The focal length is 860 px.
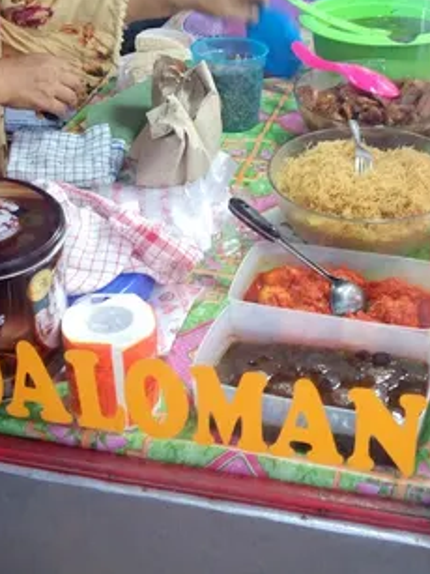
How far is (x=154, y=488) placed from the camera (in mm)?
1215

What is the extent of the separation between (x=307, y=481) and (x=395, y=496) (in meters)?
0.12

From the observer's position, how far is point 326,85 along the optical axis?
1898 mm

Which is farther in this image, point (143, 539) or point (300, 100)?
point (300, 100)

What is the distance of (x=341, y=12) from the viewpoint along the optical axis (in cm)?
198

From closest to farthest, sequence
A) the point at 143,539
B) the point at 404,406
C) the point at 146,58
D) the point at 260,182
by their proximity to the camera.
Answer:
the point at 404,406
the point at 143,539
the point at 260,182
the point at 146,58

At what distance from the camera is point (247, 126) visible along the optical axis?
1887 mm

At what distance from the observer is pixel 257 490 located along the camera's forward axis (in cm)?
118

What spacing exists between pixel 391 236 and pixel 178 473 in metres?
0.52

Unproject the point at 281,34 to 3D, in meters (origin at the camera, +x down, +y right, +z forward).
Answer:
(-0.61, 0.16, 2.05)

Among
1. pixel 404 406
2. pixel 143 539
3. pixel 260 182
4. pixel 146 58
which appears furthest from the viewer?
pixel 146 58

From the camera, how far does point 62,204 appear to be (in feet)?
4.32

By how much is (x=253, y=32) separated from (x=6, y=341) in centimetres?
121

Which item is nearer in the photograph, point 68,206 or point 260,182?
point 68,206

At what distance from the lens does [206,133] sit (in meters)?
1.63

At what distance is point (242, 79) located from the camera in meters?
1.82

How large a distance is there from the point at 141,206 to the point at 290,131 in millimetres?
510

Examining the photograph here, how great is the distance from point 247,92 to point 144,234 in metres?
0.61

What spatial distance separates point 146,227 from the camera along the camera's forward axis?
53.7 inches

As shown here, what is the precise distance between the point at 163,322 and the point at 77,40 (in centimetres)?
81

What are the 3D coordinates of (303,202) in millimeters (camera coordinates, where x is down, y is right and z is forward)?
(-143, 151, 1451)

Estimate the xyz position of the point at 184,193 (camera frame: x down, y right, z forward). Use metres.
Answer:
(-0.17, -0.06, 1.57)

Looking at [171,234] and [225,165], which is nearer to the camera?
[171,234]
